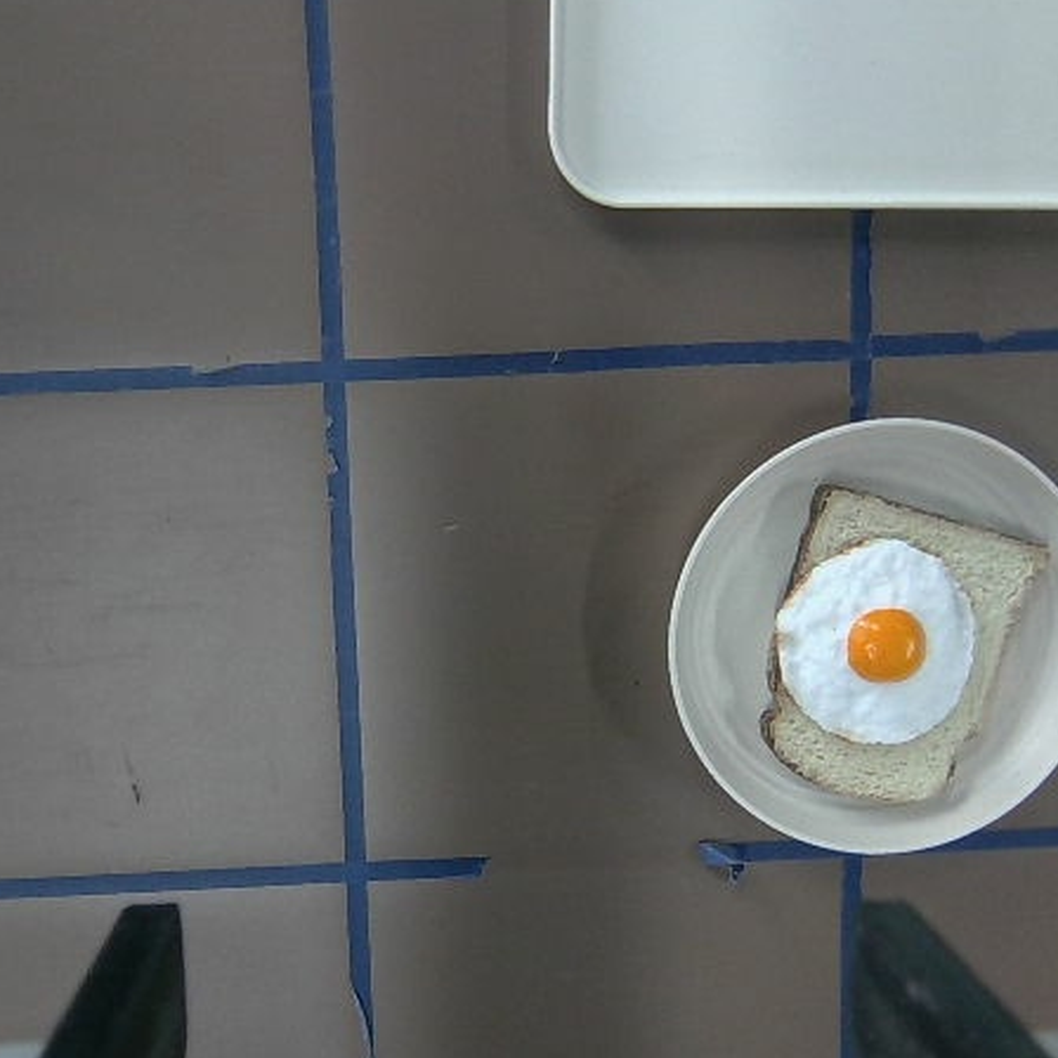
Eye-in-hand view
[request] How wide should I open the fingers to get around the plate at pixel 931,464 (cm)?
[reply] 19.8 centimetres.
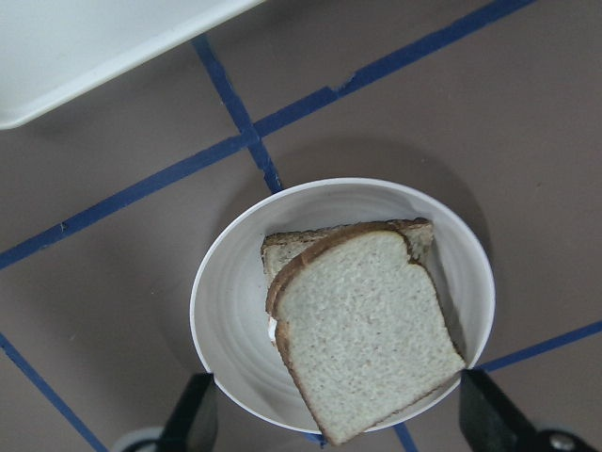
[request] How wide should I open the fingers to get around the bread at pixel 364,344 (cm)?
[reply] 10.2 centimetres.
